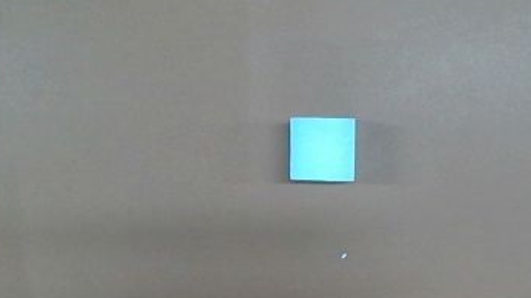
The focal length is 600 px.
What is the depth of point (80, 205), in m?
0.63
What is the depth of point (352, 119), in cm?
55.6
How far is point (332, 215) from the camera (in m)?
0.63
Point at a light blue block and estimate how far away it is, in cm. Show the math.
Location: (323, 142)
Edge pixels: (290, 149), (355, 149)
Span in the image = 355 - 290 = 65 px
Real span ≈ 6.0 cm
Depth = focal length × real span / span in the image = 600 × 6.0 / 65 = 55.4 cm
